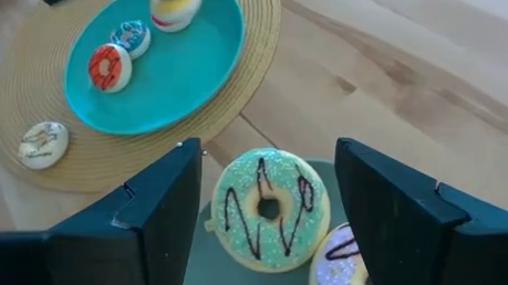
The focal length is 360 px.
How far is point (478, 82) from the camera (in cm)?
28.6
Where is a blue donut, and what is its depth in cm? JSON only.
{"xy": [130, 37], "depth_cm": 39.1}
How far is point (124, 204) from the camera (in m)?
0.07
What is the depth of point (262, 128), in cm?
31.9
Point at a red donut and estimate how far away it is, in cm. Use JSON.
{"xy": [107, 69], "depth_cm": 36.0}
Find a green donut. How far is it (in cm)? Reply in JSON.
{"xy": [266, 207], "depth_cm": 25.6}
